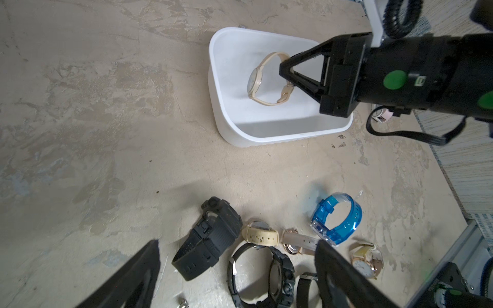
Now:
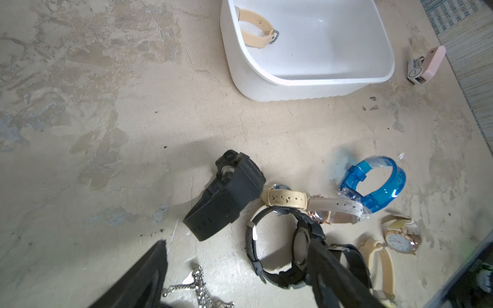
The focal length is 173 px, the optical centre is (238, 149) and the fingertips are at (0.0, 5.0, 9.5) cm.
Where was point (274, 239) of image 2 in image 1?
[253, 271]
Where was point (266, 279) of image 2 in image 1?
out of view
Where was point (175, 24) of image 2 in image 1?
[169, 81]
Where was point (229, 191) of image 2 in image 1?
[211, 238]
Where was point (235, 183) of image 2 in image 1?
[216, 231]
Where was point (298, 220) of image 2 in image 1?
[273, 254]
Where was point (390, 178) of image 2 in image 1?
[349, 213]
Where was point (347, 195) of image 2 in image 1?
[316, 228]
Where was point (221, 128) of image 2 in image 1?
[207, 172]
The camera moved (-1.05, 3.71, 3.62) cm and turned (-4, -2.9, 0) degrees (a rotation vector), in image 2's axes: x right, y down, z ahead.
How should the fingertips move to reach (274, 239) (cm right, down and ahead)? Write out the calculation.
Match in image 1: (253, 271)
Lens distortion: small, but non-square pixels can throw off triangulation
Estimated depth ≈ 20.2 cm
Right of the camera ≈ 4.3 cm
Down from the camera ≈ 9.9 cm
Offset = (right, down, depth) - fingertips = (4.3, 9.9, 20.2) - (0.0, 5.0, 9.5) = (4.3, 4.9, 10.7) cm
Would closing now pinch that exact spot? no
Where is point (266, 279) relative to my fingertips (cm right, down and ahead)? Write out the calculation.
Match in image 1: out of view, so can't triangulate
Estimated depth ≈ 16.6 cm
Right of the camera ≈ 2.8 cm
Down from the camera ≈ 11.7 cm
Offset = (right, down, depth) - fingertips = (2.8, 11.7, 16.6) - (0.0, 5.0, 9.5) = (2.8, 6.7, 7.1) cm
Would closing now pinch that exact spot? no
